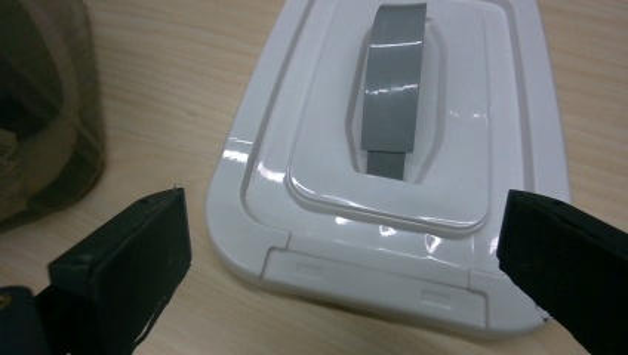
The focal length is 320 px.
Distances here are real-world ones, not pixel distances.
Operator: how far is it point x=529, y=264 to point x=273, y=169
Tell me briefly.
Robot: Somewhere around 0.116m.
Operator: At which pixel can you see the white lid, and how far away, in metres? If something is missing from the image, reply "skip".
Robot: x=400, y=148, 0.148m
